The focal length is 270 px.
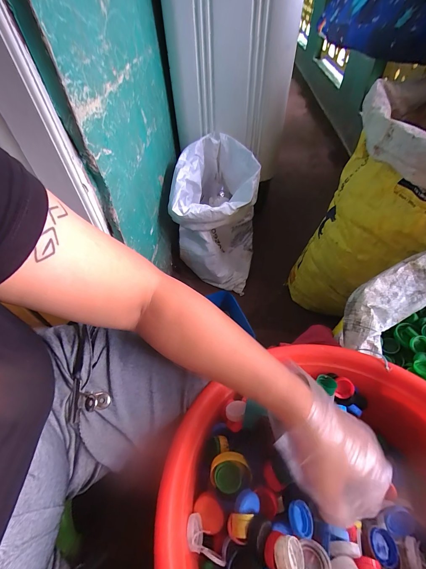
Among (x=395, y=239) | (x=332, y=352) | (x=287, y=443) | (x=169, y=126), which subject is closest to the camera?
(x=287, y=443)

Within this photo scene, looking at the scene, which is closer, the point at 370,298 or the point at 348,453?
the point at 348,453

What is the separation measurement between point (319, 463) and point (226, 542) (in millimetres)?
165

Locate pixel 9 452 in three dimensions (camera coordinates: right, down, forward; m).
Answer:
(-0.147, 0.122, 0.193)

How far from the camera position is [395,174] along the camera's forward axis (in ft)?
1.602

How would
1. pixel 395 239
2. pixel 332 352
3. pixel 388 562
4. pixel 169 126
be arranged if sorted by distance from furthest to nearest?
1. pixel 169 126
2. pixel 395 239
3. pixel 332 352
4. pixel 388 562

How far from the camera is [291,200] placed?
48.09 inches

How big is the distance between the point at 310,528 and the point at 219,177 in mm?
899

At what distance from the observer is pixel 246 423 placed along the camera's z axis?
331 mm

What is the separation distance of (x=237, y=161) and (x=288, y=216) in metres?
0.584

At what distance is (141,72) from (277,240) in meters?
1.123

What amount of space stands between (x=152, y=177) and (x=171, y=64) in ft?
0.995

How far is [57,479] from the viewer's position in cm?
28.2

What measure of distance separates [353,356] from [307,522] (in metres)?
0.218

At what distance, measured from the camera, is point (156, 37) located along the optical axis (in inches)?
24.99

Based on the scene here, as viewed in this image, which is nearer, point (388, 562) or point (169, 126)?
point (388, 562)

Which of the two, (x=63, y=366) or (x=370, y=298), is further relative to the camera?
(x=370, y=298)

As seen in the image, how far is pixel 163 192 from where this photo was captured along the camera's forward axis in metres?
0.827

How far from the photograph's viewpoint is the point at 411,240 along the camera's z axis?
19.41 inches

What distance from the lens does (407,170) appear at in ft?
1.385

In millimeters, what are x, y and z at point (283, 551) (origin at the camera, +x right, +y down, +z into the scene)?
(66, 250, 248)

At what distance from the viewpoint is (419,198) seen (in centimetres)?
45.9

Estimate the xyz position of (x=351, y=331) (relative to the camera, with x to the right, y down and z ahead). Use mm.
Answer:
(222, 75, 426)
